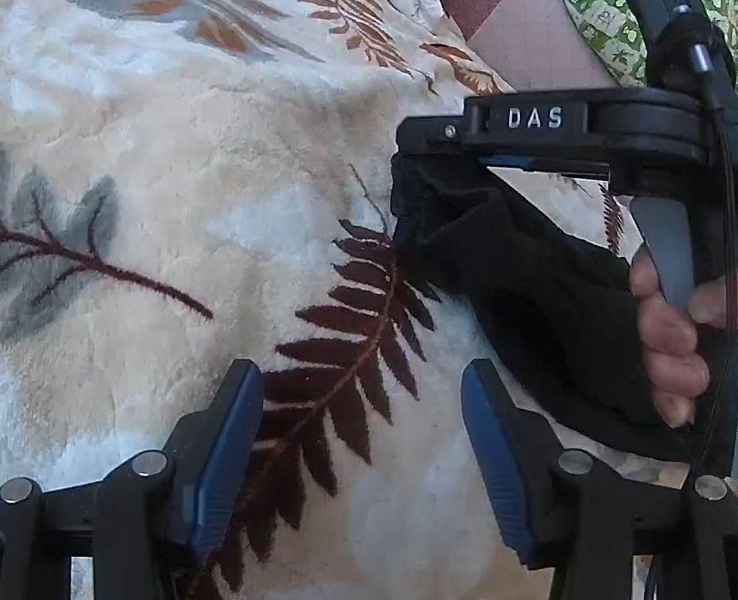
Which is the closer of the two, the leaf-patterned blanket at (x=72, y=127) or the surface at (x=503, y=471)?
surface at (x=503, y=471)

Which one is closer to the lens, the surface at (x=341, y=123) or the surface at (x=84, y=308), in this image?
surface at (x=84, y=308)

